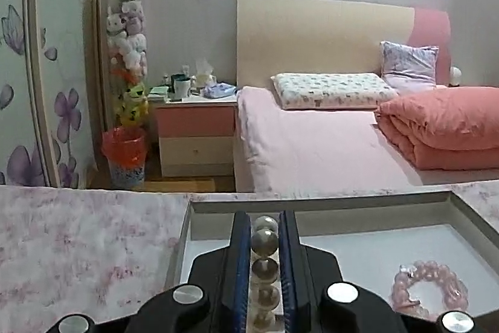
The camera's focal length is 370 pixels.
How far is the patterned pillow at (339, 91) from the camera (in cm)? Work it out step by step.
Physical size ~ 66.0 cm
Edge pixels: (275, 91), (395, 91)
Apparent size = 395 - 275 = 120 px
Depth = focal length * physical size / apparent size = 370 * 66.0 / 120 = 203.5 cm
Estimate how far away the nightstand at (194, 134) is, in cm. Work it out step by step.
Physical size ~ 46.6 cm
Edge pixels: (194, 95), (194, 176)
Apparent size = 176 - 95 = 81 px
Depth = focal length * physical size / apparent size = 370 * 46.6 / 81 = 212.9 cm
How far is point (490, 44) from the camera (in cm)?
242.2
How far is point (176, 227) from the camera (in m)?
0.402
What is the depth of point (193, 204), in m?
0.394
